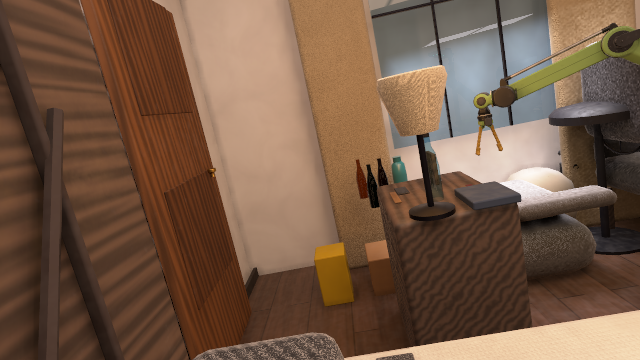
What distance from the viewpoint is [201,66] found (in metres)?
2.934

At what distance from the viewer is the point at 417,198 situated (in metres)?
1.769

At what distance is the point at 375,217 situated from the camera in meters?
2.887

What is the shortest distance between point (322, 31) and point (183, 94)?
1057 mm

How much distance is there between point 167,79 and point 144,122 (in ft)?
1.352

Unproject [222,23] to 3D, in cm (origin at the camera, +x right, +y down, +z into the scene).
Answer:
(-72.6, -116.5, 286.7)

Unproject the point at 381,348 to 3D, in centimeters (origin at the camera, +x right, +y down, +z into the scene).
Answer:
(31.8, 87.1, 199.2)

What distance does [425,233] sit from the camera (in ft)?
4.905

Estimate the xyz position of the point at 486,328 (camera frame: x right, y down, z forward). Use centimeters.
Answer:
(67.6, 60.3, 156.4)

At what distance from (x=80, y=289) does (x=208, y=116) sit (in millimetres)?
2345

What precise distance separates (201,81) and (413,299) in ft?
7.451

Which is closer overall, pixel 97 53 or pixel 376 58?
pixel 97 53

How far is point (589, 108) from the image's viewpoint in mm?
2286

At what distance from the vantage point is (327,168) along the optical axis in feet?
9.287

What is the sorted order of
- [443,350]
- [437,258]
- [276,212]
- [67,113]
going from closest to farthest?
[67,113], [443,350], [437,258], [276,212]

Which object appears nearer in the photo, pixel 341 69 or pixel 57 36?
pixel 57 36

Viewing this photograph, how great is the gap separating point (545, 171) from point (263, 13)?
2.380 m

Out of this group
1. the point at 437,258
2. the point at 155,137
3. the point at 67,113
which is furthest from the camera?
the point at 155,137

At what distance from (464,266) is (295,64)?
78.39 inches

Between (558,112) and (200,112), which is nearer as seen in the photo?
(558,112)

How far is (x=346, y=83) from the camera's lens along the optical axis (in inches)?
106.46

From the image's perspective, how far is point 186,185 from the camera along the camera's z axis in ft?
6.532

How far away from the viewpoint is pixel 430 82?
4.322ft
